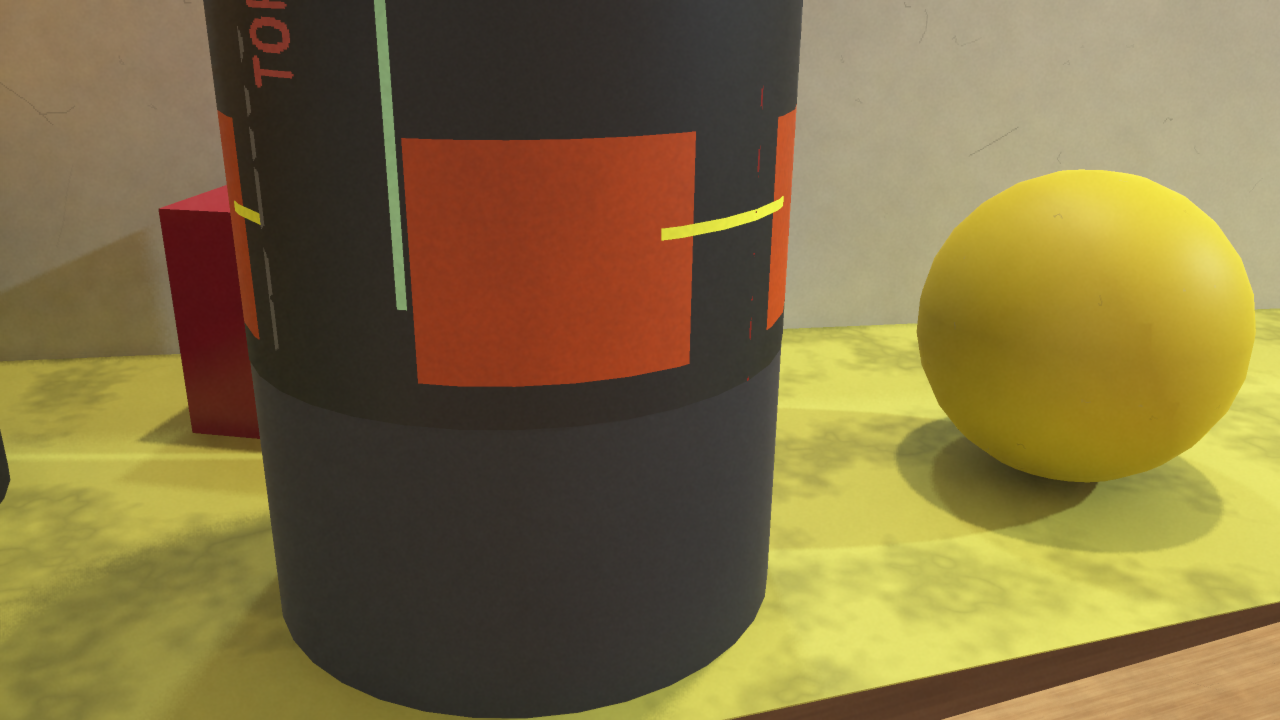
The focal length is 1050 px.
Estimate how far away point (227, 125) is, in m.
0.123
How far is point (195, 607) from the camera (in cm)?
15.5
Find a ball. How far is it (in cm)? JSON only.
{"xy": [1086, 325], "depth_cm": 16.6}
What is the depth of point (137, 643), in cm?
14.6
